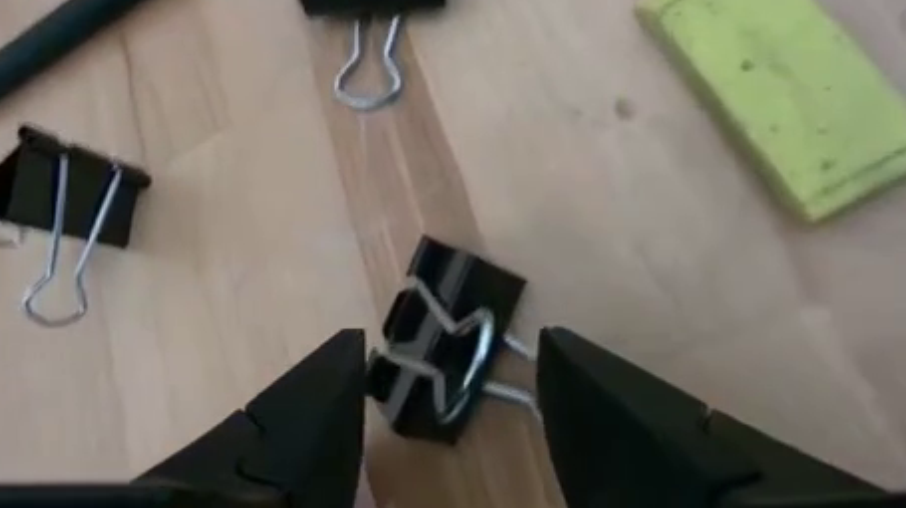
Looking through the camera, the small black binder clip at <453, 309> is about 11.3 cm away.
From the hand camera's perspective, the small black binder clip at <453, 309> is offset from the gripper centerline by 0.5 cm up.
